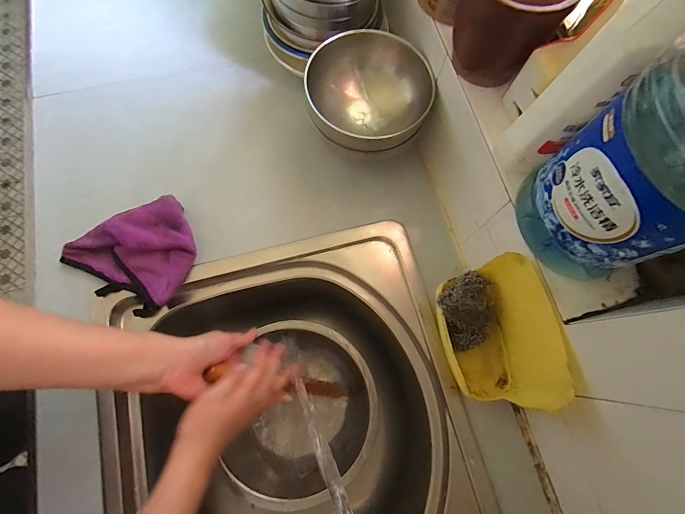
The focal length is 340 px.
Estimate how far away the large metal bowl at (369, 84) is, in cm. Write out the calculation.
Edge pixels: (304, 90), (436, 90)
Actual size ≈ 18.4 cm
Apparent size = 436 − 304 = 132 px
Depth = focal length × actual size / apparent size = 340 × 18.4 / 132 = 47.4 cm
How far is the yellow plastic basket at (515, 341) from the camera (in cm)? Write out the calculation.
Edge pixels: (496, 256), (552, 411)
Actual size ≈ 18.8 cm
Apparent size = √((552 − 496)² + (411 − 256)²) = 165 px
Depth = focal length × actual size / apparent size = 340 × 18.8 / 165 = 38.7 cm
